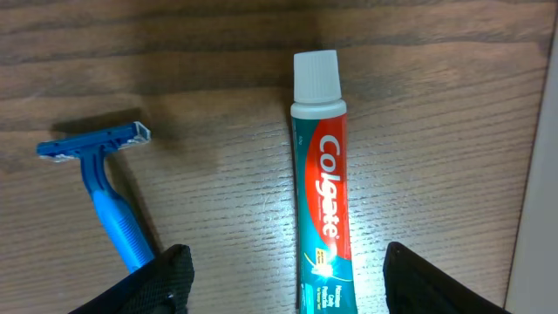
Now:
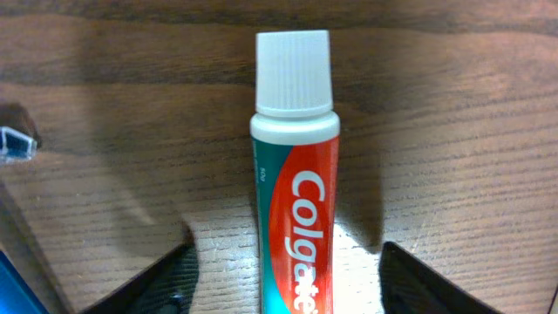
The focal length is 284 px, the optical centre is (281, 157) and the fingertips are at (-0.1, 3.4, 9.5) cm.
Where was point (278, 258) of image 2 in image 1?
[311, 196]
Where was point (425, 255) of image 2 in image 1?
[414, 202]
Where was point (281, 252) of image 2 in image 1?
[313, 191]
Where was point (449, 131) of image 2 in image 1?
[422, 110]
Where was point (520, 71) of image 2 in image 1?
[467, 67]
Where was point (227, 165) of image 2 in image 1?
[273, 140]
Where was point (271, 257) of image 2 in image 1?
[306, 196]
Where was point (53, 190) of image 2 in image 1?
[158, 164]
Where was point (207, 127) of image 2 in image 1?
[259, 116]
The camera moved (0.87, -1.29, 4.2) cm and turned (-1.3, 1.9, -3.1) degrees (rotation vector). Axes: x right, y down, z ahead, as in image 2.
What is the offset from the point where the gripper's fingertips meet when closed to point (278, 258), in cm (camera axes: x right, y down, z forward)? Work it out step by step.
Same point in image 1: (311, 196)
Lens distortion: small
Without the rotation = (311, 196) rotated by (1.3, -1.9, 3.1) degrees = (299, 191)
Parallax in y = 191 − 258 = -67 px
Pixels from centre = 191 − 157 = 34 px
Depth = (focal length × move down − pixels from centre × move ahead) ÷ parallax = (284 × (-1.29) − 34 × 4.2) ÷ (-67) = (-366.36 − 142.8) ÷ (-67) = -509.16 ÷ (-67) = 7.6 cm
Right of the camera = (x − centre x) × depth ÷ focal length = (278 − 281) × 7.6 ÷ 284 = -0.1 cm
Down from the camera = (y − centre y) × depth ÷ focal length = (258 − 157) × 7.6 ÷ 284 = 2.7 cm
From the fingertips = (right, down, depth) − fingertips = (-0.1, 2.7, 7.6) − (-0.1, 3.4, 9.5) = (0.0, -0.7, -1.9) cm
Between the fingers? maybe
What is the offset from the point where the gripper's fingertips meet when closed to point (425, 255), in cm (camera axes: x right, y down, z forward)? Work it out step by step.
Same point in image 1: (414, 202)
Lens distortion: small
Without the rotation = (414, 202) rotated by (1.3, -1.9, 3.1) degrees = (400, 202)
Parallax in y = 202 − 255 = -53 px
Pixels from centre = 202 − 157 = 45 px
Depth = (focal length × move down − pixels from centre × move ahead) ÷ parallax = (284 × (-1.29) − 45 × 4.2) ÷ (-53) = (-366.36 − 189) ÷ (-53) = -555.36 ÷ (-53) = 10.5 cm
Right of the camera = (x − centre x) × depth ÷ focal length = (425 − 281) × 10.5 ÷ 284 = 5.3 cm
Down from the camera = (y − centre y) × depth ÷ focal length = (255 − 157) × 10.5 ÷ 284 = 3.6 cm
From the fingertips = (right, down, depth) − fingertips = (5.3, 3.6, 10.5) − (-0.1, 3.4, 9.5) = (5.4, 0.2, 1.0) cm
Between the fingers? no
